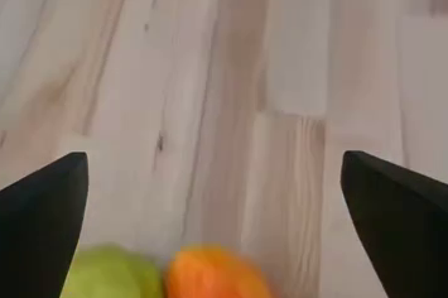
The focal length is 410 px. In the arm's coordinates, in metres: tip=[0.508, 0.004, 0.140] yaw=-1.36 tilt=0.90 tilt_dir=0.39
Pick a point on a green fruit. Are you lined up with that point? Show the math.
Green fruit: pixel (107, 284)
Going straight down, the gripper lands at: (257, 258)
Gap right in the image ≈ -0.064 m
Gap up in the image ≈ -0.018 m
Image right, in the arm's axes = (cos(yaw), sin(yaw)) = (cos(-1.36), sin(-1.36)) = (0.209, -0.978)
Image up, in the arm's axes = (-sin(yaw), cos(yaw)) = (0.978, 0.209)
Move = gap right × image right + gap up × image up = -0.064 × (0.209, -0.978) + (-0.018) × (0.978, 0.209) = (-0.031, 0.059) m
New position = tip + move = (0.508, 0.004) + (-0.031, 0.059) = (0.477, 0.063) m
Length of the move = √((-0.031)² + 0.059²) = 0.067 m
Lined up (within 0.02 m)? 0.067 ≥ 0.02, so no
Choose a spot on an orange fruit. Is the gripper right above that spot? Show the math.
Orange fruit: pixel (217, 284)
Going straight down, the gripper lands at: (257, 258)
Gap right in the image ≈ -0.016 m
Gap up in the image ≈ -0.018 m
Image right, in the arm's axes = (cos(yaw), sin(yaw)) = (cos(-1.36), sin(-1.36)) = (0.209, -0.978)
Image up, in the arm's axes = (-sin(yaw), cos(yaw)) = (0.978, 0.209)
Move = gap right × image right + gap up × image up = -0.016 × (0.209, -0.978) + (-0.018) × (0.978, 0.209) = (-0.021, 0.012) m
New position = tip + move = (0.508, 0.004) + (-0.021, 0.012) = (0.487, 0.016) m
Length of the move = √((-0.021)² + 0.012²) = 0.024 m
Lined up (within 0.02 m)? 0.024 ≥ 0.02, so no
